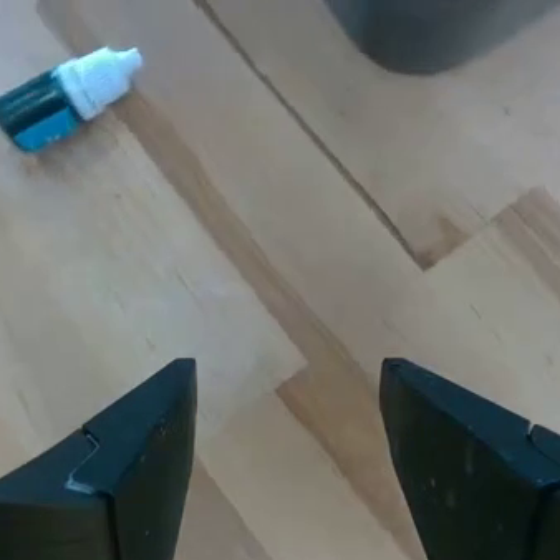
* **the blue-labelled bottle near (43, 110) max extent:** 47 mm
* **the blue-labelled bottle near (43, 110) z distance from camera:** 163 mm
